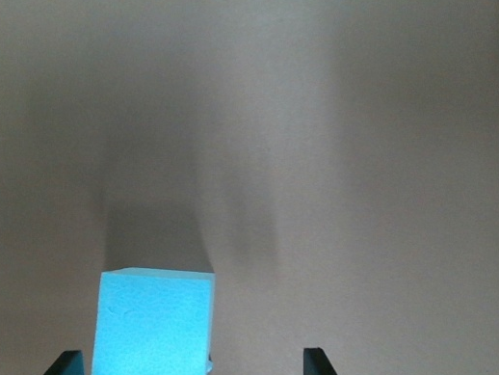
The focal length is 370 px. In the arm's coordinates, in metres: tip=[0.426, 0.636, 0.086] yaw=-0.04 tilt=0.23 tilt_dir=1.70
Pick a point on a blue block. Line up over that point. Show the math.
Blue block: pixel (153, 311)
Where the gripper would land: (200, 341)
Offset right in the image ~ -0.025 m
Offset up in the image ~ 0.015 m
Image right, in the arm's axes = (cos(yaw), sin(yaw)) = (cos(-0.04), sin(-0.04)) = (0.999, -0.040)
Image up, in the arm's axes = (-sin(yaw), cos(yaw)) = (0.040, 0.999)
Move = offset right * image right + offset up * image up = -0.025 * (0.999, -0.040) + 0.015 * (0.040, 0.999) = (-0.024, 0.016) m
Target = tip + move = (0.426, 0.636) + (-0.024, 0.016) = (0.402, 0.652) m
Distance to move = sqrt((-0.024)**2 + 0.016**2) = 0.029 m
Already lined up (within 0.02 m)? 0.029 >= 0.02, so no
